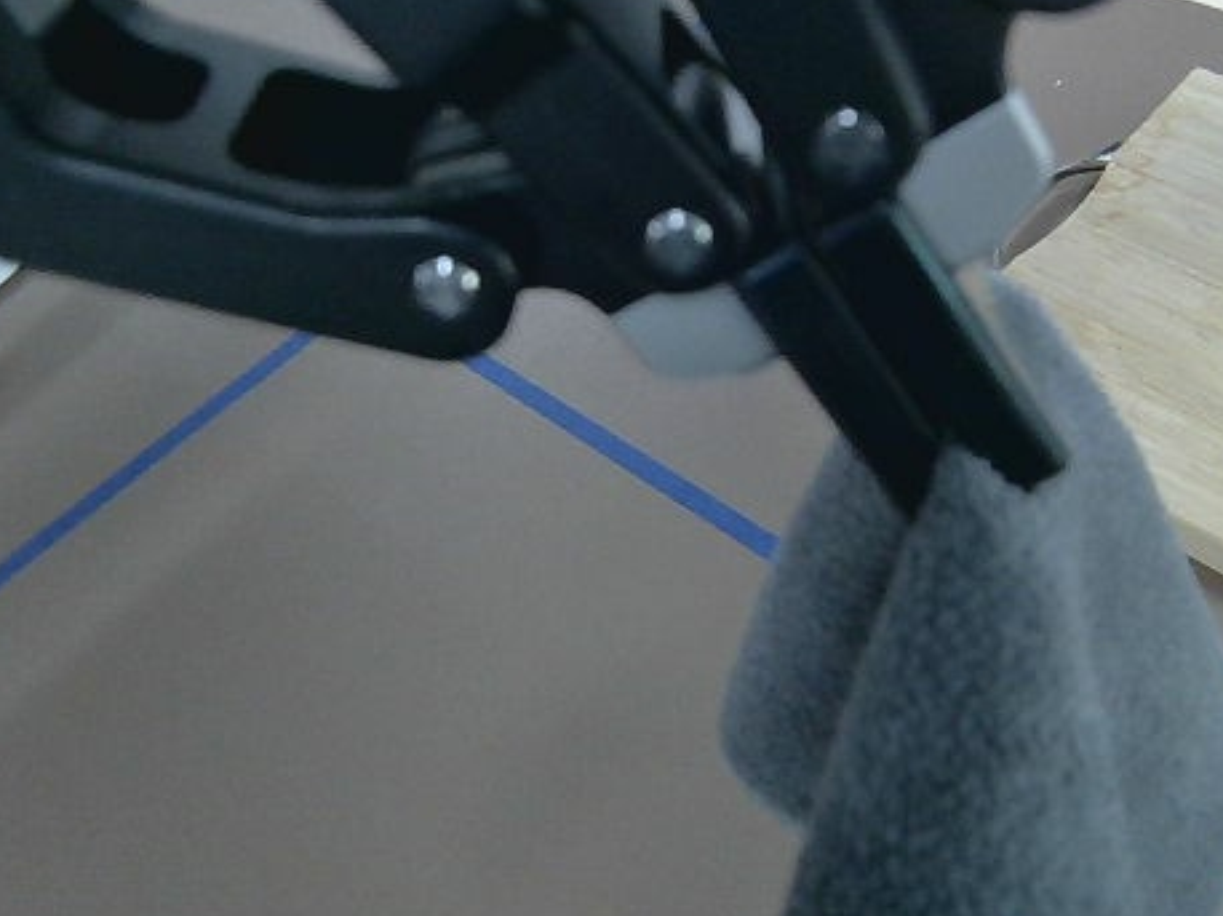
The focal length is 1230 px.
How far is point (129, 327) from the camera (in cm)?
57.9
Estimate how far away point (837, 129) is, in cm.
10.1
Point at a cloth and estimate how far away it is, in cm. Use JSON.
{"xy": [989, 695], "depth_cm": 12.7}
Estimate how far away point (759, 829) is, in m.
0.391
